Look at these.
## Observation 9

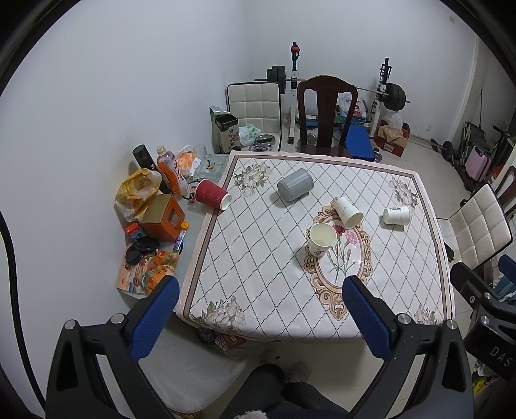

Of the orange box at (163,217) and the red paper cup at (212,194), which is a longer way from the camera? The red paper cup.
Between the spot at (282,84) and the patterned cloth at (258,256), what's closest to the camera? The patterned cloth at (258,256).
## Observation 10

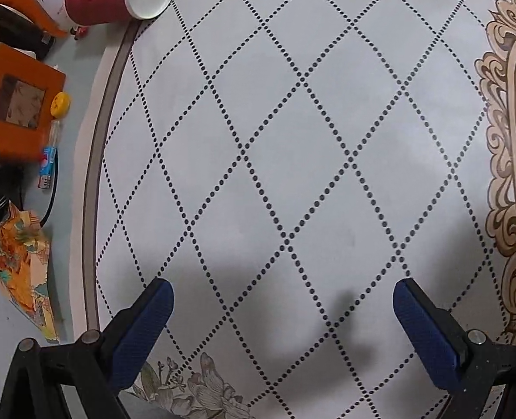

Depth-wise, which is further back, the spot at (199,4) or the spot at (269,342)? The spot at (199,4).
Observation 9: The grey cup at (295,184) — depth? Roughly 0.626 m.
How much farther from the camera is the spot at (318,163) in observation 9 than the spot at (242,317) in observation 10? 0.614 m.
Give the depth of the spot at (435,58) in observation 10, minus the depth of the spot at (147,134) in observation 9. -0.486 m.
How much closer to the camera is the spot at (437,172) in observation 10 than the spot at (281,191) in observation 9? 0.529 m.
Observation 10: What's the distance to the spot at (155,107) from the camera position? Roughly 0.190 m.
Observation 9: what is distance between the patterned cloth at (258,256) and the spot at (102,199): Roughly 0.522 m.
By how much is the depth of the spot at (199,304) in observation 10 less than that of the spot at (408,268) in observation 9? 0.317 m.
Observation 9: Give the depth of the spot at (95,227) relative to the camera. Roughly 0.446 m.
